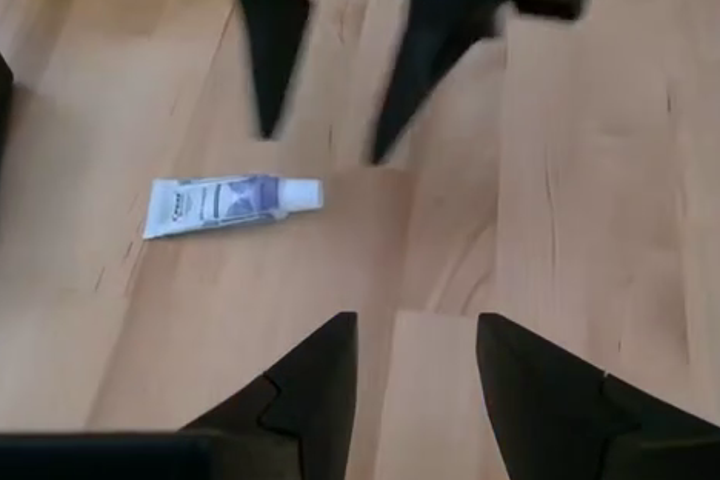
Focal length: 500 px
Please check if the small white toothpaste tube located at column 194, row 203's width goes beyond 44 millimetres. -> No.
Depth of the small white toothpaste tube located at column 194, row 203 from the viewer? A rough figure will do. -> 26 centimetres.
